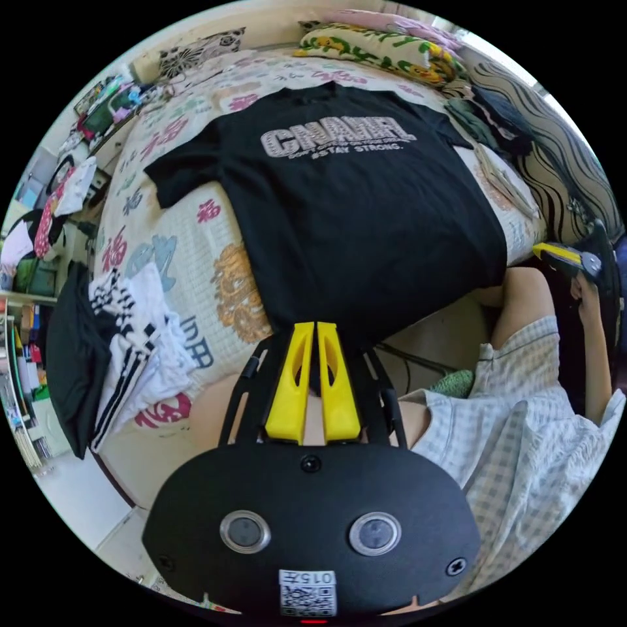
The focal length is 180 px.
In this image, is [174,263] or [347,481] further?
[174,263]

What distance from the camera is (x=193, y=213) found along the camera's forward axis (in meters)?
0.277

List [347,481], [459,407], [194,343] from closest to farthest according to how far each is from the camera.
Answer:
[347,481] < [459,407] < [194,343]

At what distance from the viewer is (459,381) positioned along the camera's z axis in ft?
0.938

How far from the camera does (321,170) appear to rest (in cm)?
27.4

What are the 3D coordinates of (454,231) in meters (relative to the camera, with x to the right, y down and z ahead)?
(0.279, -0.176, 0.280)

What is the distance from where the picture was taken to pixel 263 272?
0.275 metres

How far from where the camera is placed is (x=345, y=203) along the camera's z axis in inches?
10.68

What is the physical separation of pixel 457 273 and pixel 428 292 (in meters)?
0.090

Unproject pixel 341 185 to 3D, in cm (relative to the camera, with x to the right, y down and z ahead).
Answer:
(4.5, -23.7, 27.2)

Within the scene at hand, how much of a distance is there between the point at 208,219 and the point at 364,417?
14.97 inches

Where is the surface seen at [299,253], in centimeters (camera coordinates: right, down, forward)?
(-2.5, -10.3, 27.3)

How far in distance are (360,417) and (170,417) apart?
41.5 cm

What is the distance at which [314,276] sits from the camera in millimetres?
273

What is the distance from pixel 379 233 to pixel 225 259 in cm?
26.1

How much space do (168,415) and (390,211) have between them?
1.892ft

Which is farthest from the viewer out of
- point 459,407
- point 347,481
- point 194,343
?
point 194,343

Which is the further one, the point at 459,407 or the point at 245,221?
the point at 245,221

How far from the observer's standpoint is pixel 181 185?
0.867ft

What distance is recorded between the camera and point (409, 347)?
2.661ft

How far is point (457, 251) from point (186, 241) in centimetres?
52.6

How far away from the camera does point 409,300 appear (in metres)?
0.295

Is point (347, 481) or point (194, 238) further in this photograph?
point (194, 238)
